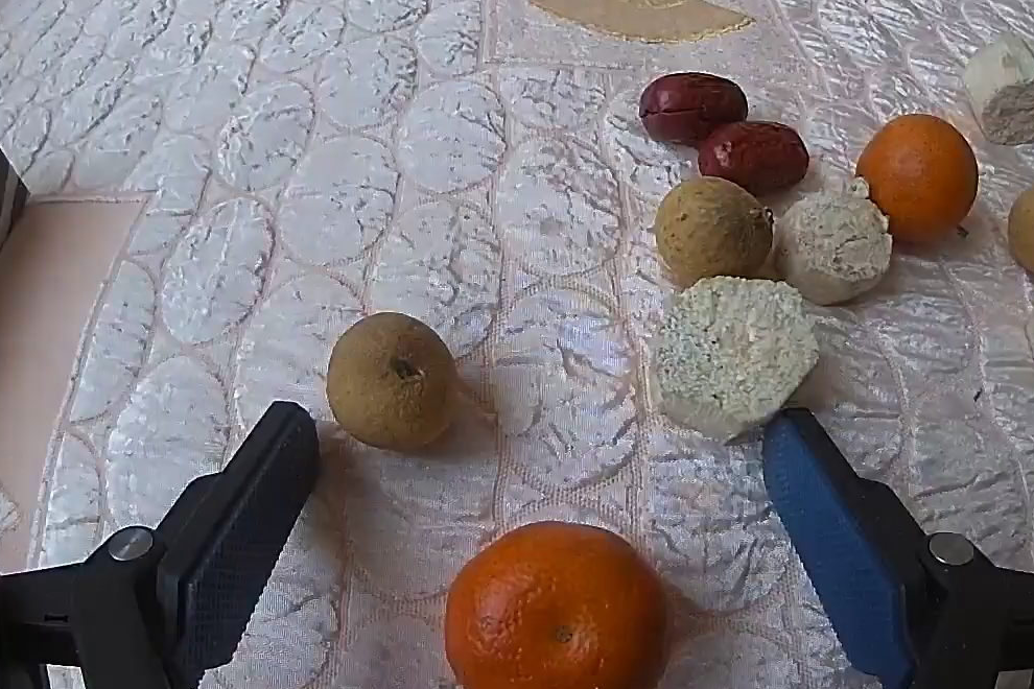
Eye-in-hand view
Prompt: Which side of the frame, right or left, would you cut away to lose the brown round fruit at (388, 366) while keeping the orange at (556, 621)?
1: right 2: left
Response: 2

Prompt: Sweeping your gaze from the left side of the picture, which of the orange at (556, 621) or the brown round fruit at (388, 366) would you notice later?
1: the orange 2: the brown round fruit
Response: 1

Prompt: Measuring in pixels up from the bottom edge of the photo, is the orange at (556, 621) at a lesser height than the brown round fruit at (388, 366)?
1: yes 2: no
Response: 1

